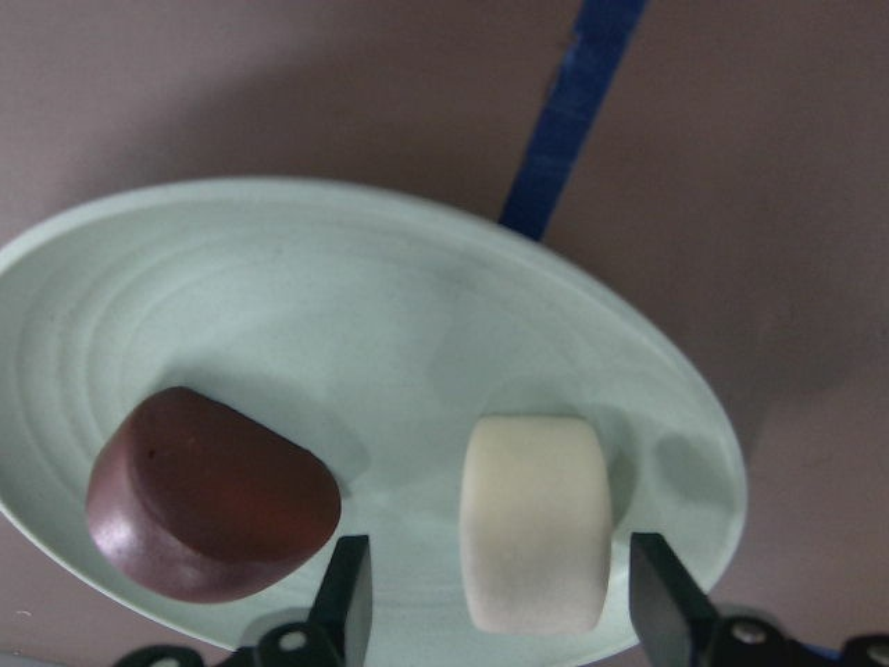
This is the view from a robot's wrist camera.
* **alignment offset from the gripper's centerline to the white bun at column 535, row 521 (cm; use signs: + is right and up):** (0.7, 1.7)
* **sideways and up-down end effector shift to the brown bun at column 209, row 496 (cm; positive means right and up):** (-7.0, 1.9)
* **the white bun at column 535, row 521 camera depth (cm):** 14.7
